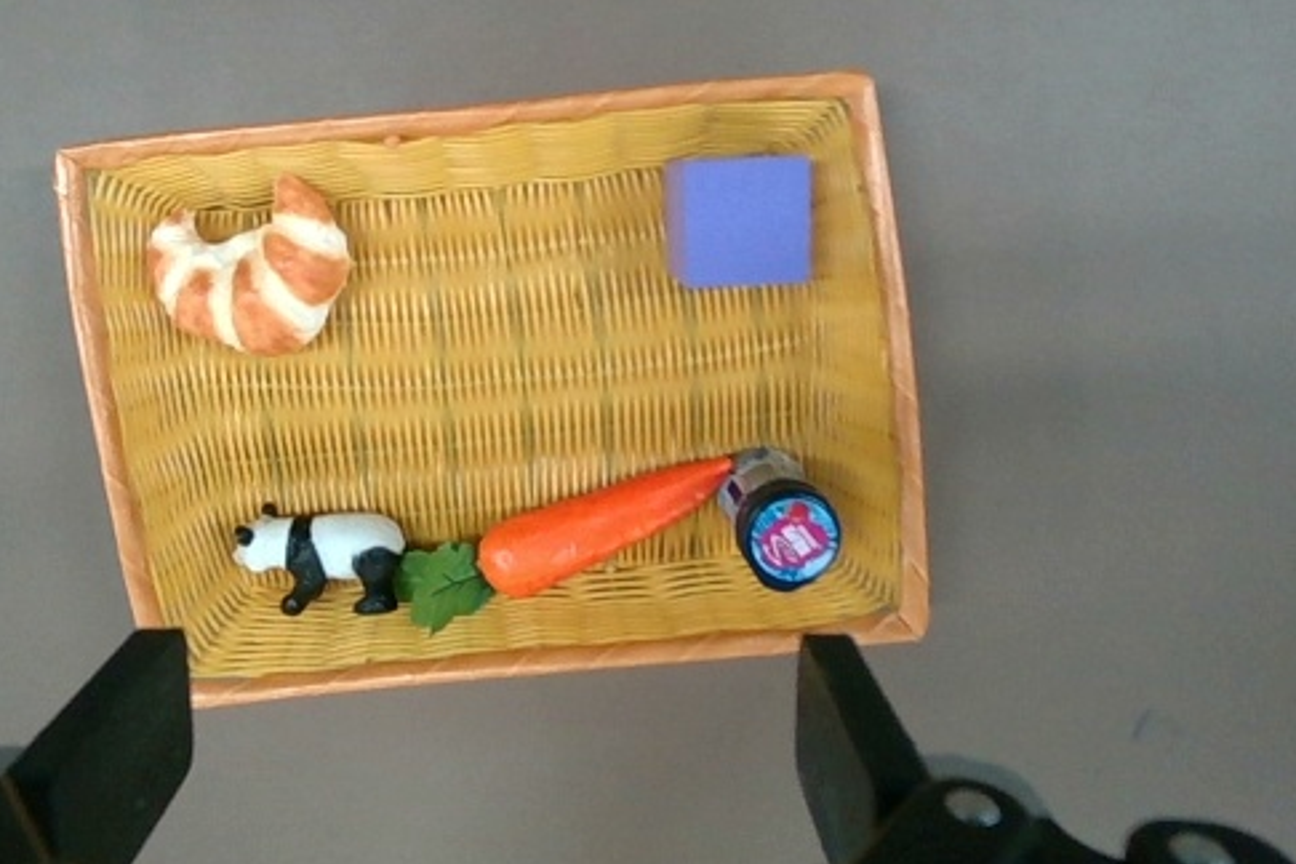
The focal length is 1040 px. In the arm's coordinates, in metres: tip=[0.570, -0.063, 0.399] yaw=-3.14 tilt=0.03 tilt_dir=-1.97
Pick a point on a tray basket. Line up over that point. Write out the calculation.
Tray basket: at (497, 113)
Going straight down, the gripper lands at: (533, 372)
Error right in the image ≈ -0.014 m
Error up in the image ≈ 0.132 m
Image right, in the arm's axes = (cos(yaw), sin(yaw)) = (cos(-3.14), sin(-3.14)) = (-1.000, -0.002)
Image up, in the arm's axes = (-sin(yaw), cos(yaw)) = (0.002, -1.000)
Move = error right × image right + error up × image up = -0.014 × (-1.000, -0.002) + 0.132 × (0.002, -1.000) = (0.014, -0.132) m
New position = tip + move = (0.570, -0.063) + (0.014, -0.132) = (0.584, -0.195) m
Distance to move = √(0.014² + (-0.132)²) = 0.133 m
Lined up already (within 0.02 m)? 0.133 ≥ 0.02, so no
